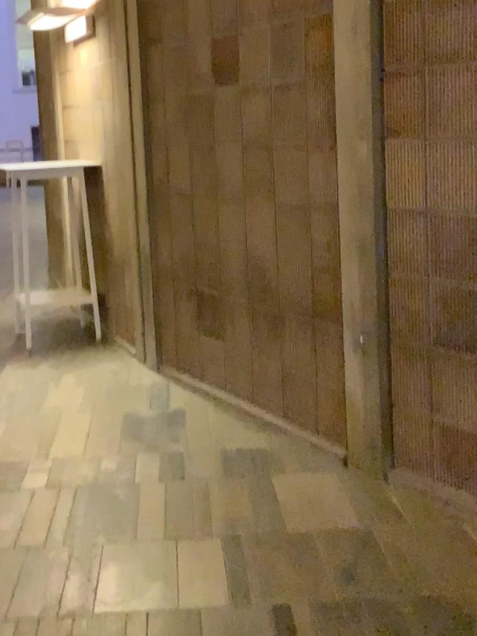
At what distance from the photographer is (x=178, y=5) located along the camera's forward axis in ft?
14.5

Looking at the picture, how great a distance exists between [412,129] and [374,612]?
62.9 inches

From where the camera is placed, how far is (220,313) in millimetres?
4511

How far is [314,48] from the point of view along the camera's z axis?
11.7 ft

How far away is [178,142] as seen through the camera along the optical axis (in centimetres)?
460

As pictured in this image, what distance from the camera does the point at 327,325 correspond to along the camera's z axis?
12.4 ft

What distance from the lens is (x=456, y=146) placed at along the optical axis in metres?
3.09

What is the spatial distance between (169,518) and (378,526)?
29.5 inches

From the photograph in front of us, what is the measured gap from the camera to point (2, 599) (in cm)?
287

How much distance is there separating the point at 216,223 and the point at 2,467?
4.88 feet

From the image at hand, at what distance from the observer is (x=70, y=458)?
4038mm

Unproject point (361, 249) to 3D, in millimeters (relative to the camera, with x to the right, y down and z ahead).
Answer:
(470, -264, 3491)

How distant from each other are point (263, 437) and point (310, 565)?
1248mm

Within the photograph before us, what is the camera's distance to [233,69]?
160 inches

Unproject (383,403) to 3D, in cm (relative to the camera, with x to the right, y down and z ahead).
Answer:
(55, 32, 358)

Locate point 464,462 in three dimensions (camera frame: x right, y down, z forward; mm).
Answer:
(789, 500, 3313)

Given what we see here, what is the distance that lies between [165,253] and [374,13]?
2.04 m
